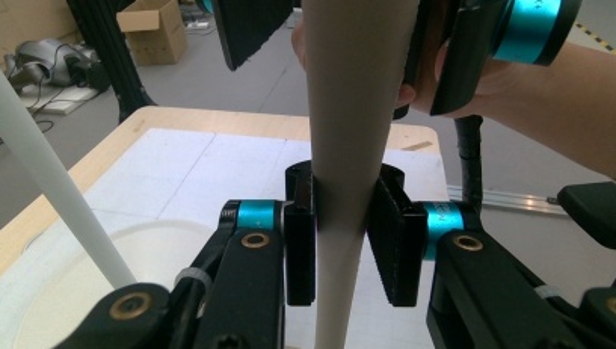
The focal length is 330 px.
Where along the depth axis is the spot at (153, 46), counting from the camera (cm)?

Approximately 220 centimetres.

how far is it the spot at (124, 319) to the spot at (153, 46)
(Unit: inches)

Approximately 100 inches.

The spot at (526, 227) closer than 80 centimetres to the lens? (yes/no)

No.

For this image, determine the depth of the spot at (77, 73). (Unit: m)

Approximately 1.98 metres.

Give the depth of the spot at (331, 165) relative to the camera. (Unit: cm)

Approximately 8 centimetres.

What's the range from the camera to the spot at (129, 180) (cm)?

Approximately 48 centimetres.

